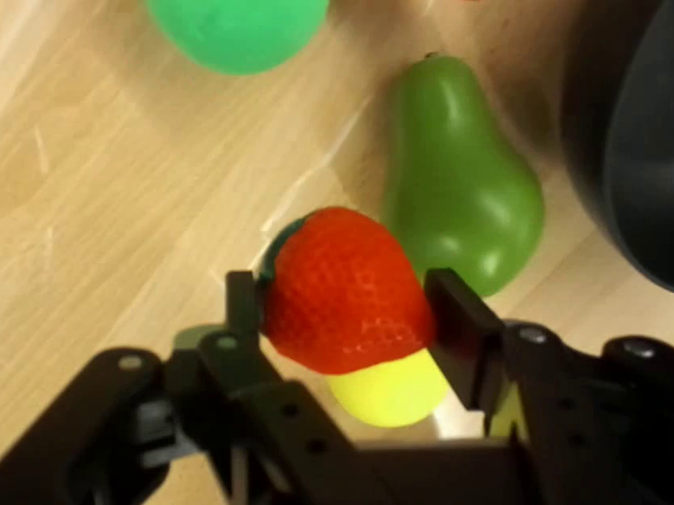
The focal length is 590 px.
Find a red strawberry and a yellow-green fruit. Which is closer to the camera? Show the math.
Red strawberry: at (350, 319), depth ≈ 14.4 cm
Yellow-green fruit: at (389, 393), depth ≈ 25.2 cm
Comparison: 14.4 < 25.2
Closer to the camera: red strawberry
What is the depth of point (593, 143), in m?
0.20
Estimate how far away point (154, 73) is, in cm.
22.7
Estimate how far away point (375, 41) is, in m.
0.24
